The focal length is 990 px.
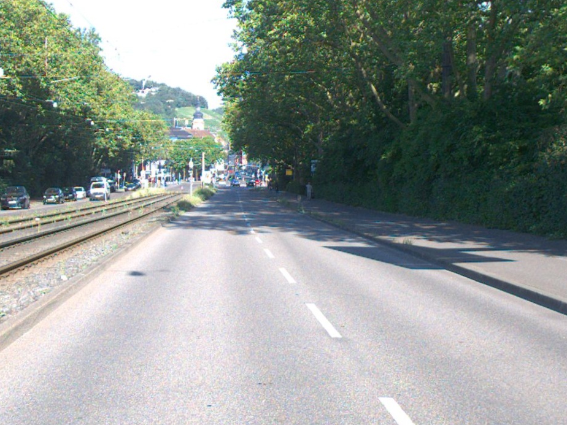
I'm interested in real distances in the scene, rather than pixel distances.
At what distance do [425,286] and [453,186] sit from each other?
23.5 meters

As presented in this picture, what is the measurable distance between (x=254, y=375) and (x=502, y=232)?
845 inches

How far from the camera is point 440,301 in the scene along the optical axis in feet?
45.6

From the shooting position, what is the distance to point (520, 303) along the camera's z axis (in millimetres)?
13799

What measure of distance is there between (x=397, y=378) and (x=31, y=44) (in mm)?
71002

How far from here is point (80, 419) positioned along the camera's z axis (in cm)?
659

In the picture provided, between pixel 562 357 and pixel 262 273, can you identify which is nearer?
pixel 562 357

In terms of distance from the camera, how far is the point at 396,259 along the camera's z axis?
21.6 meters

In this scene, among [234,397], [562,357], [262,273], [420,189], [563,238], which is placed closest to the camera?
[234,397]

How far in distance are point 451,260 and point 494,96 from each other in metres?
15.3

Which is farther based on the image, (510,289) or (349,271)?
(349,271)

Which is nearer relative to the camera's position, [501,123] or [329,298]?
[329,298]

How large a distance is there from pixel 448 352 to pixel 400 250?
15477 mm

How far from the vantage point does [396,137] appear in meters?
50.2

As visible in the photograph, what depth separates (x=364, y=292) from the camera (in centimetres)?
1470

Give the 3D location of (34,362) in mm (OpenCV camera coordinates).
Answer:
(-2144, 1228, 8486)

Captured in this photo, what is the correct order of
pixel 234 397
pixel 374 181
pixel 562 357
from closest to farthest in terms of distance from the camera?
pixel 234 397, pixel 562 357, pixel 374 181

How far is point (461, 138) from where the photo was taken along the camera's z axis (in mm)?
38058

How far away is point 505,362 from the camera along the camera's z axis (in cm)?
904

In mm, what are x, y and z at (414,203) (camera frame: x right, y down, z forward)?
(6128, -401, 46847)

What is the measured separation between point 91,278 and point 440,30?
24.3 m

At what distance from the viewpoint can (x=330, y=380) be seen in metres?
8.11

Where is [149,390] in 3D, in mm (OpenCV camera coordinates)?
(-994, 1260, 7334)
